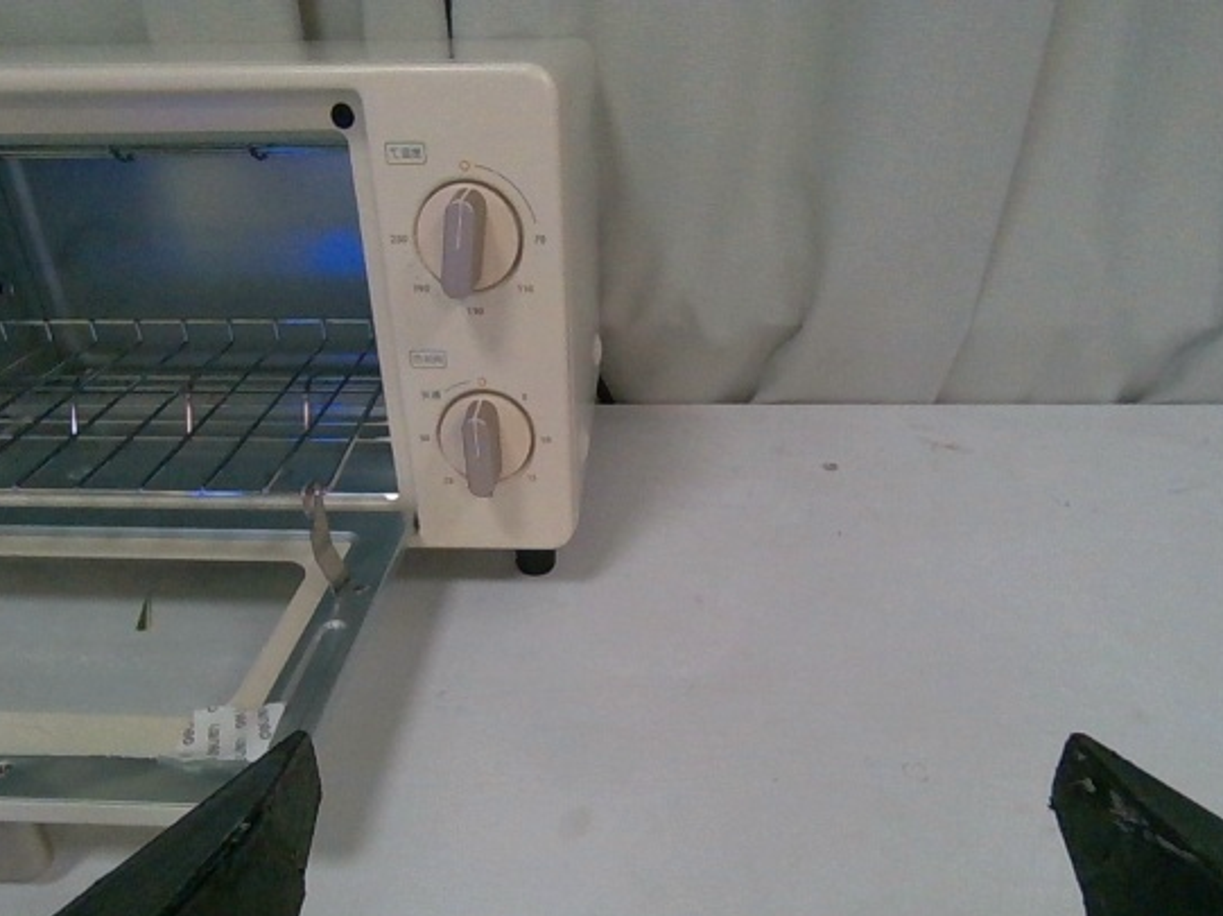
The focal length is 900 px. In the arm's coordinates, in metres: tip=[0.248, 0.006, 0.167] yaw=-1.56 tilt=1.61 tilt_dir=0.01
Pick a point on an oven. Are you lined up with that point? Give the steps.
Oven: pixel (550, 270)
Spot straight below the gripper: below the image
Offset right in the image ≈ -0.023 m
Offset up in the image ≈ 0.235 m
Image right, in the arm's axes = (cos(yaw), sin(yaw)) = (cos(-1.56), sin(-1.56)) = (0.011, -1.000)
Image up, in the arm's axes = (-sin(yaw), cos(yaw)) = (1.000, 0.011)
Move = offset right · image right + offset up · image up = -0.023 · (0.011, -1.000) + 0.235 · (1.000, 0.011) = (0.235, 0.026) m
New position = tip + move = (0.248, 0.006) + (0.235, 0.026) = (0.483, 0.032) m
Length of the move = √(0.235² + 0.026²) = 0.236 m
Lined up (within 0.02 m)? 0.236 ≥ 0.02, so no
